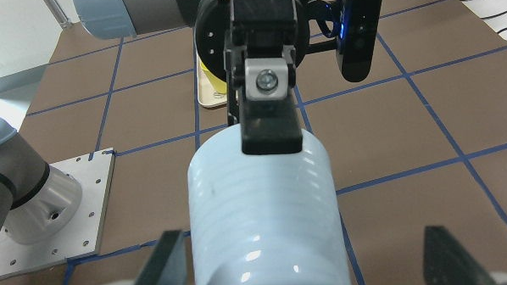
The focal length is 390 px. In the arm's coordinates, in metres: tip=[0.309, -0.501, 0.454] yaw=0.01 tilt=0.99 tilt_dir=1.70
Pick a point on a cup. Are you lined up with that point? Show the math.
Cup: pixel (264, 232)
Spot straight below the gripper: (302, 238)
Gap right in the image: about -0.015 m
Gap up in the image: about 0.001 m
Image right, in the arm's axes = (cos(yaw), sin(yaw)) = (cos(0.01), sin(0.01)) = (1.000, 0.010)
Image up, in the arm's axes = (-sin(yaw), cos(yaw)) = (-0.010, 1.000)
Move = gap right * image right + gap up * image up = -0.015 * (1.000, 0.010) + 0.001 * (-0.010, 1.000) = (-0.015, 0.001) m
Target = tip + move = (0.309, -0.501) + (-0.015, 0.001) = (0.294, -0.500) m
Length of the move = sqrt((-0.015)^2 + 0.001^2) = 0.015 m
Lined up (within 0.02 m)? 0.015 < 0.02, so yes
